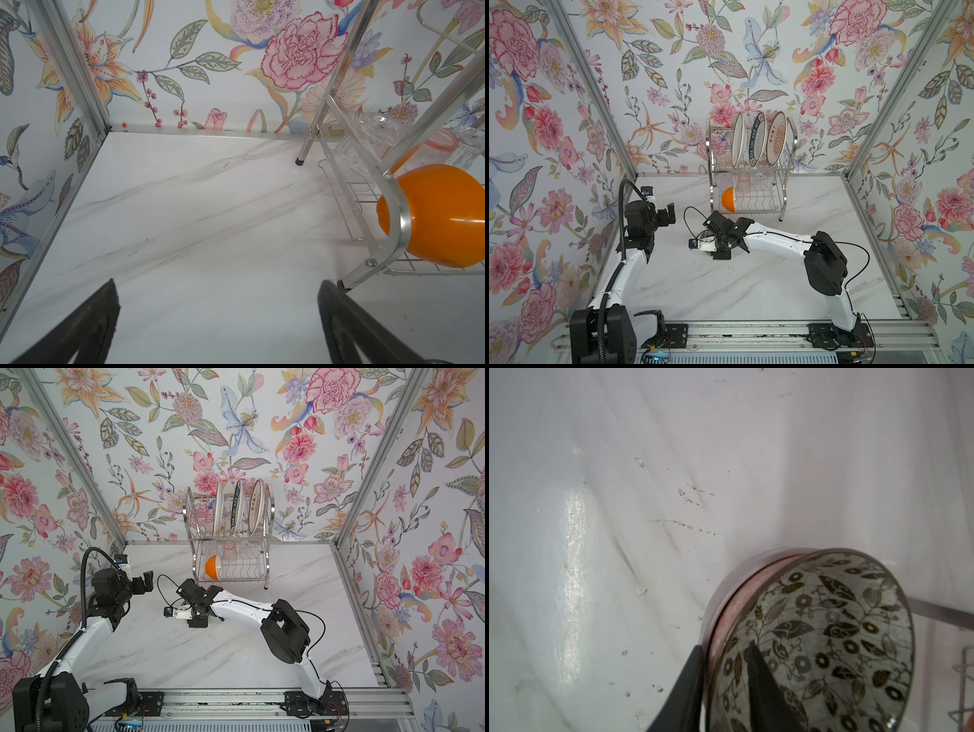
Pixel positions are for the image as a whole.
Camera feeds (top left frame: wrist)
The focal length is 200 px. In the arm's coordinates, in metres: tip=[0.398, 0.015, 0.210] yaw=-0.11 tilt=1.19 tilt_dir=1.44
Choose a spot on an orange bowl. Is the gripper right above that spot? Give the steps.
Orange bowl: pixel (446, 217)
Going straight down, the gripper lands at: (208, 341)
Error right in the picture ≈ 0.250 m
Error up in the picture ≈ 0.087 m
Picture right, in the arm's axes = (cos(yaw), sin(yaw)) = (cos(-0.11), sin(-0.11)) = (0.994, -0.110)
Picture up, in the arm's axes = (-sin(yaw), cos(yaw)) = (0.110, 0.994)
Move = error right × picture right + error up × picture up = 0.250 × (0.994, -0.110) + 0.087 × (0.110, 0.994) = (0.258, 0.059) m
New position = tip + move = (0.398, 0.015) + (0.258, 0.059) = (0.656, 0.074) m
Length of the move = √(0.258² + 0.059²) = 0.265 m
Lined up (within 0.02 m)? 0.265 ≥ 0.02, so no
